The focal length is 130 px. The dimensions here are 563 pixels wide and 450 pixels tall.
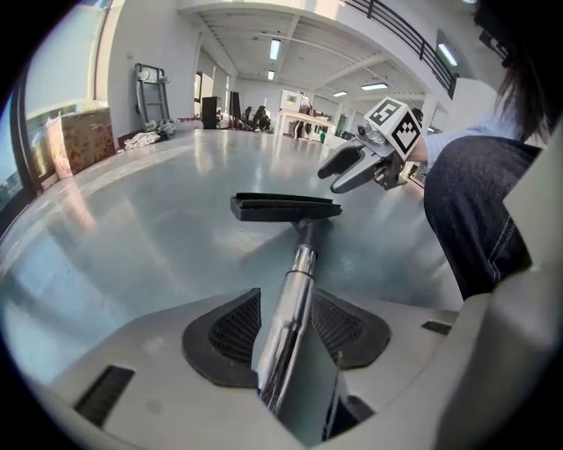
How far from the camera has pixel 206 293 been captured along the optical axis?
0.495ft

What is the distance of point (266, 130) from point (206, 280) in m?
6.63

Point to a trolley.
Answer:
(151, 88)

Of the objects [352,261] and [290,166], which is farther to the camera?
[290,166]

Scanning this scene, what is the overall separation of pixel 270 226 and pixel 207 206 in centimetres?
15.7

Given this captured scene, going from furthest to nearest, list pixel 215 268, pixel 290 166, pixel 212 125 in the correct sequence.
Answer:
1. pixel 212 125
2. pixel 290 166
3. pixel 215 268

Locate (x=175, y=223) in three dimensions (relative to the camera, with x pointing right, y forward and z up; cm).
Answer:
(-21.8, 22.5, 0.2)

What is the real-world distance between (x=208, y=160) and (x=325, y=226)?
1.920 ft

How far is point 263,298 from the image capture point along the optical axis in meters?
0.16

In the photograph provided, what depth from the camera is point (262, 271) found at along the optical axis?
195 mm

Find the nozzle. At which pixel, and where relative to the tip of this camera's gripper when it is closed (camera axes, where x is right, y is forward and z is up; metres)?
[287,207], offset (-0.002, 0.113, 0.082)

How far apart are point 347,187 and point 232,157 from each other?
1.984 feet

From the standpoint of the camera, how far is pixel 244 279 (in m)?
0.18

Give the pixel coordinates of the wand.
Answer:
(300, 272)

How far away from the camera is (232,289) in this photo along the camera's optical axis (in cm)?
16.4

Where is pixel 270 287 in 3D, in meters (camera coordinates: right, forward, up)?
(-0.019, 0.177, -0.089)

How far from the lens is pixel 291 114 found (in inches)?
76.06

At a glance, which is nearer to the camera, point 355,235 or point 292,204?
point 292,204

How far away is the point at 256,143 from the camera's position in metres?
1.04

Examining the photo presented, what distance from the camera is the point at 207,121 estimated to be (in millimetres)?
2533
